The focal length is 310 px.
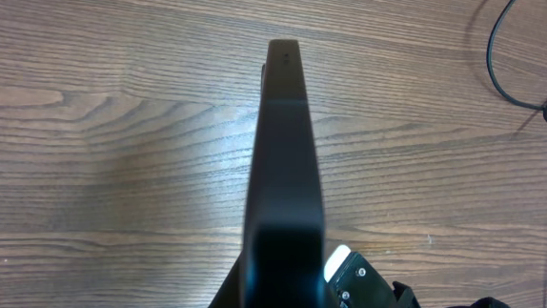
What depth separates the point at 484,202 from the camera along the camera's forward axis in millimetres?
393

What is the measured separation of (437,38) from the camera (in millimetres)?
382

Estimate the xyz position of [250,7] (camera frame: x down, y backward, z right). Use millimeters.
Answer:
(-151, -319, -24)

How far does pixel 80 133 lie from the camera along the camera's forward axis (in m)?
0.271

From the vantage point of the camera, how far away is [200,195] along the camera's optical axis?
29.7 centimetres

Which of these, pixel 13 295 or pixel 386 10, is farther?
pixel 386 10

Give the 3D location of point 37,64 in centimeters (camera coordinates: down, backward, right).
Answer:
(-7.8, -26.4, -20.6)

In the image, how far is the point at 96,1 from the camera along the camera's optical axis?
0.279 m

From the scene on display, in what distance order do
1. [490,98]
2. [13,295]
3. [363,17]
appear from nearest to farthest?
[13,295] → [363,17] → [490,98]

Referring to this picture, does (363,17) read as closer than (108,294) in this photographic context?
No

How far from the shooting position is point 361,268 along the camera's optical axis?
0.221 metres

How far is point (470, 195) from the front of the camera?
38.7cm

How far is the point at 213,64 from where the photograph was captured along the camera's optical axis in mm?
306

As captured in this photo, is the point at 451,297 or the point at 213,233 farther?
the point at 451,297

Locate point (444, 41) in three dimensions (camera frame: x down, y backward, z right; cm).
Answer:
(-13.9, -38.5, 21.1)

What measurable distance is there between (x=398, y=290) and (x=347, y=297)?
0.210 ft

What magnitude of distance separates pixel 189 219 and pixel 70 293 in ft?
0.385

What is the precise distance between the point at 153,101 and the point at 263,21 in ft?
0.456

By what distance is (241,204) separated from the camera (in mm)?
308

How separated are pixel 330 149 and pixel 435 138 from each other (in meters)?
0.139

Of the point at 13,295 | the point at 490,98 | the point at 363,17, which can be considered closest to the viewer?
the point at 13,295

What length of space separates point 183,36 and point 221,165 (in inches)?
5.13

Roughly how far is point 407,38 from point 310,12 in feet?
0.410
